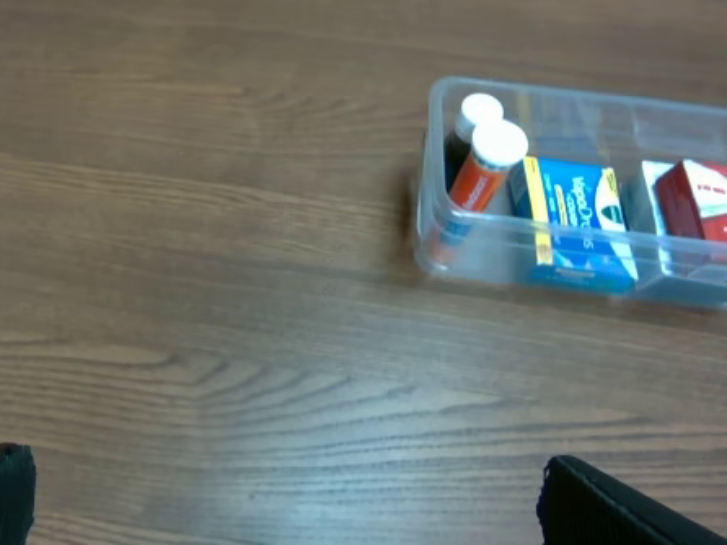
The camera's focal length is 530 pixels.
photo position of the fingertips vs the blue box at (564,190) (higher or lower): Lower.
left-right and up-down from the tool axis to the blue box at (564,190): 0.23 m right / 0.05 m down.
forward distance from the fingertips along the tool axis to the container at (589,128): 0.37 m.
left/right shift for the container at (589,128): 0.25 m right.
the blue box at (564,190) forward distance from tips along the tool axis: 0.36 m.
